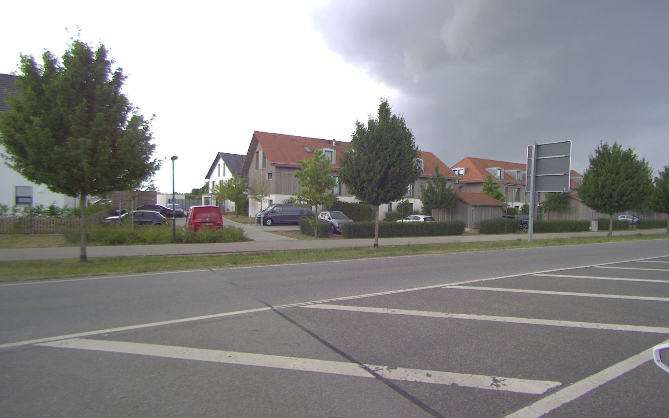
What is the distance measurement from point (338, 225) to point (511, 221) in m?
16.9

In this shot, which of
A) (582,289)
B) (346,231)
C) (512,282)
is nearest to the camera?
(582,289)

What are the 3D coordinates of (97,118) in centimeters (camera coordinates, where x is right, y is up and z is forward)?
(-676, 252, 967)

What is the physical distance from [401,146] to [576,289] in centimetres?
1012

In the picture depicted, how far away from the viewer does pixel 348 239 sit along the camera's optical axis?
783 inches

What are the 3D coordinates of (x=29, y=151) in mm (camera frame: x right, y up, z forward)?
(-8512, 1592, 9500)

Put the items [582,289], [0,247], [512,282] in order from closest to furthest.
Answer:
[582,289] < [512,282] < [0,247]

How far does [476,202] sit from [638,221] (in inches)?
1187

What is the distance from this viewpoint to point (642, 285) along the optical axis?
7.12 metres

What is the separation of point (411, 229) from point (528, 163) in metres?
8.69

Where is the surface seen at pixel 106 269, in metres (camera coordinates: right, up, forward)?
(-5.38, -1.30, 8.00)

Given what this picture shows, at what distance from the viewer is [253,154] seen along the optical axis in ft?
141

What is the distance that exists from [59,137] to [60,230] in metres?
7.53

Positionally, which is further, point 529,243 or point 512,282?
point 529,243

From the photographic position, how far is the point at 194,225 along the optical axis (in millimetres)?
19711

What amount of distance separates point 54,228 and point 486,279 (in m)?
22.0

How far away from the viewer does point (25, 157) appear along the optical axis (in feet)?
32.0

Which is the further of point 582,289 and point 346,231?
point 346,231

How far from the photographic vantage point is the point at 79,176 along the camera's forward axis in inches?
423

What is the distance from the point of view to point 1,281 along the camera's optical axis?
6429 millimetres

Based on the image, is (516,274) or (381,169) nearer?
(516,274)

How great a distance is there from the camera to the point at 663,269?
9232 millimetres

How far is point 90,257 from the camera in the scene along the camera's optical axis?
11.5 meters
